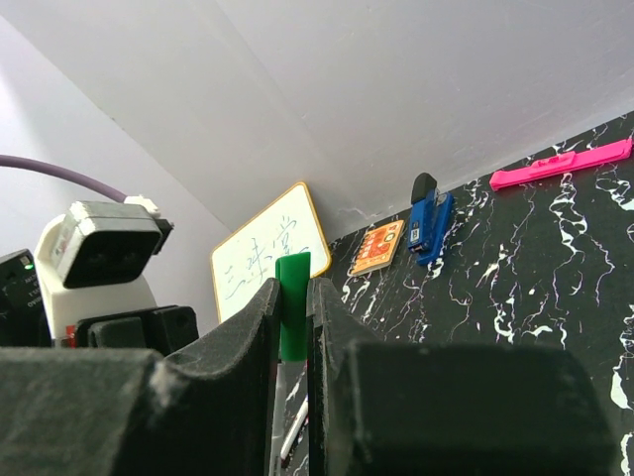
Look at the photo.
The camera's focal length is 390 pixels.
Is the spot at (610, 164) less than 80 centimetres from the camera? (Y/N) Y
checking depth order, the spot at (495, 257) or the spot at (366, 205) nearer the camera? the spot at (495, 257)
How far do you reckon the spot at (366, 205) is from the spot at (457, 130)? about 23.3 centimetres
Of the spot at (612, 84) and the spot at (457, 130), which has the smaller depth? the spot at (612, 84)
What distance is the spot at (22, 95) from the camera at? about 79.3 centimetres
